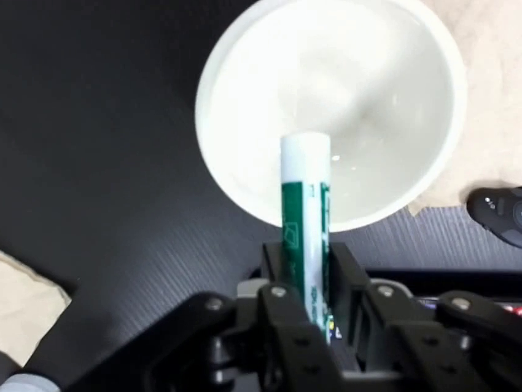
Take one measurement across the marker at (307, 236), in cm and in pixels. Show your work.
Physical span ≈ 1.6 cm
Endpoints: (282, 237), (328, 236)
Span in the image = √((328 - 282)² + (237 - 236)²) = 46 px
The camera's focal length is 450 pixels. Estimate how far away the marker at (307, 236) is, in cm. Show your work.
Distance from the camera = focal length × physical span / span in the image = 450 × 1.6 / 46 = 15.7 cm
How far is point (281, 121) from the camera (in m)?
0.274
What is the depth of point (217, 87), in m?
0.213
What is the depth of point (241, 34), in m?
0.201
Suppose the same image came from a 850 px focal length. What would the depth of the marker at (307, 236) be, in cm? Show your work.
Distance from the camera = focal length × physical span / span in the image = 850 × 1.6 / 46 = 29.6 cm
